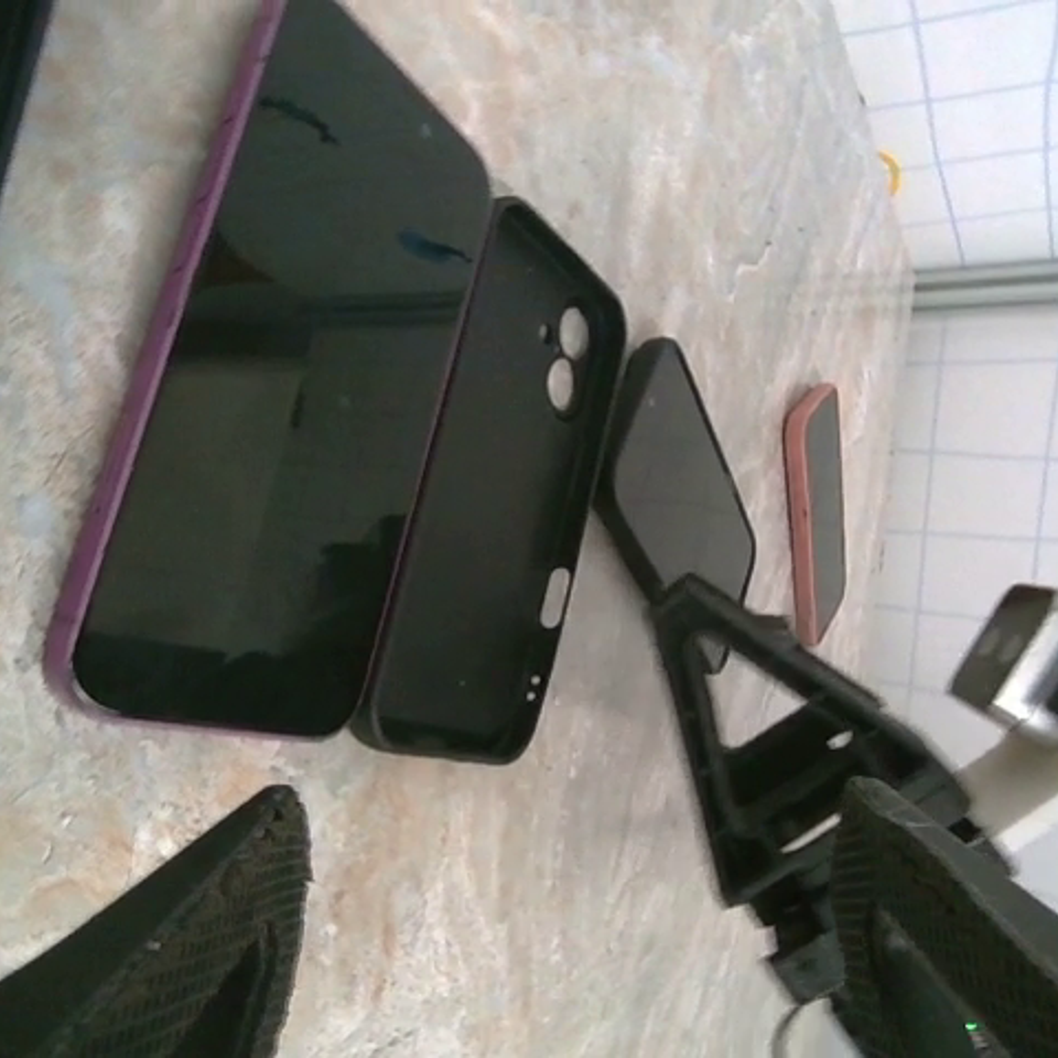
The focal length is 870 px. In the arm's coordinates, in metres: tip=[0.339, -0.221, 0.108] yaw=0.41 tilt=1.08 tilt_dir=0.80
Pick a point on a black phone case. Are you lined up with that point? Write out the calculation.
Black phone case: pixel (457, 684)
Where the gripper would land if lowered straight down: (85, 698)
Error right in the image ≈ 0.104 m
Error up in the image ≈ -0.028 m
Image right, in the arm's axes = (cos(yaw), sin(yaw)) = (cos(0.41), sin(0.41)) = (0.917, 0.399)
Image up, in the arm's axes = (-sin(yaw), cos(yaw)) = (-0.399, 0.917)
Move = error right × image right + error up × image up = 0.104 × (0.917, 0.399) + (-0.028) × (-0.399, 0.917) = (0.107, 0.016) m
Target = tip + move = (0.339, -0.221) + (0.107, 0.016) = (0.446, -0.205) m
Distance to move = √(0.107² + 0.016²) = 0.108 m
Lined up (within 0.02 m)? 0.108 ≥ 0.02, so no
